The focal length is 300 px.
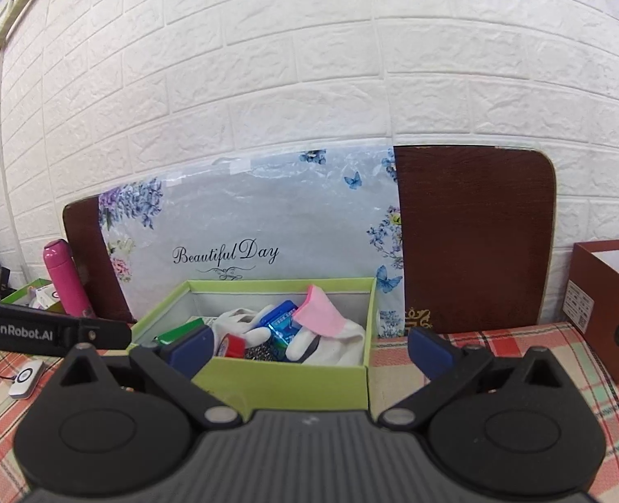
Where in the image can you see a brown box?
(603,308)

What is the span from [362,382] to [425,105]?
0.306 m

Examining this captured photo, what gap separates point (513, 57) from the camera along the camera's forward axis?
256 mm

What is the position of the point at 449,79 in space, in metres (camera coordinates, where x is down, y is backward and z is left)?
(-0.204, -0.292, -0.167)

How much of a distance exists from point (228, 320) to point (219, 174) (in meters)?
0.187

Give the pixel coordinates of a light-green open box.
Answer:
(284, 377)

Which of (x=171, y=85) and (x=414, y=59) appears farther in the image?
(x=171, y=85)

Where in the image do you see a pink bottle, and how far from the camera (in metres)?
[66, 283], 0.460 metres

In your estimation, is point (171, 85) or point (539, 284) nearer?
point (539, 284)

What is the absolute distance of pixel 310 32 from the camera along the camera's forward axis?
1.000 ft

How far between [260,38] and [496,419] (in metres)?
0.424

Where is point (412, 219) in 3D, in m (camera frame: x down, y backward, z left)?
(-0.037, -0.339, -0.120)

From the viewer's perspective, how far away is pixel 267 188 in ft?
1.191

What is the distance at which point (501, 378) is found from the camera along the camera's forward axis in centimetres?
7.4

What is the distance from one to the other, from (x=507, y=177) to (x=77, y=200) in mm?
711

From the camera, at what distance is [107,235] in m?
0.447

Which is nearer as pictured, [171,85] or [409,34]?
[409,34]

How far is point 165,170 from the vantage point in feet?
1.350

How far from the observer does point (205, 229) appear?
40.1 cm

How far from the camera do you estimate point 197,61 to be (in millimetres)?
344
